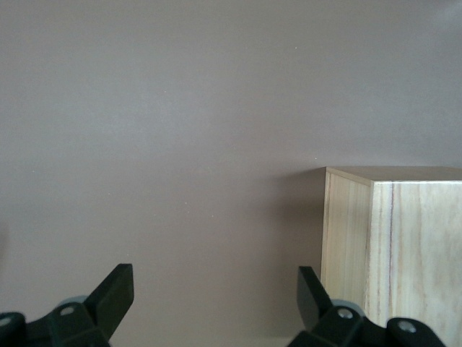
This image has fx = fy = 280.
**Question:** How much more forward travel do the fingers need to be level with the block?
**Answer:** Roughly 246 millimetres.

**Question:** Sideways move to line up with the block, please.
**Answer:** Just about 247 millimetres to the right.

